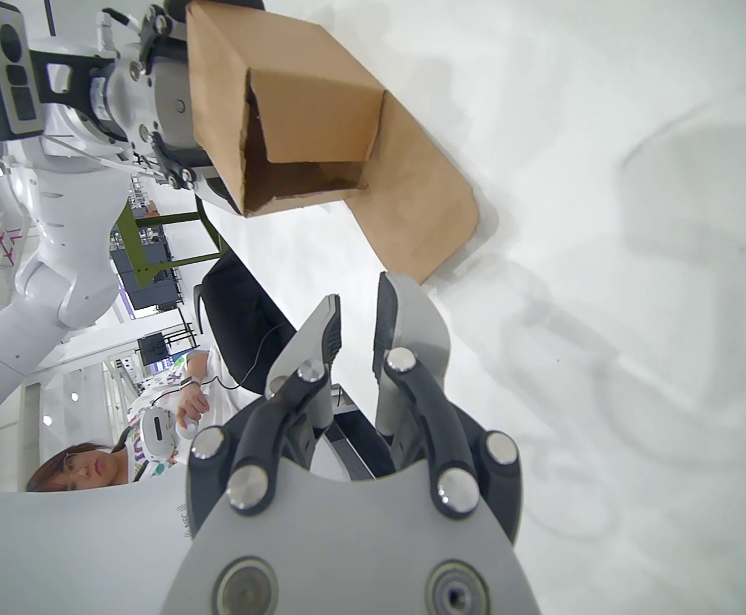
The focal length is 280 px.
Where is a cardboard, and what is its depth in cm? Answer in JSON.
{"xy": [294, 124], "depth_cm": 13.1}
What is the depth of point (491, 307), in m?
0.148
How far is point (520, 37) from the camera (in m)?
0.098
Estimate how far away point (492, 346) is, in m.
0.155
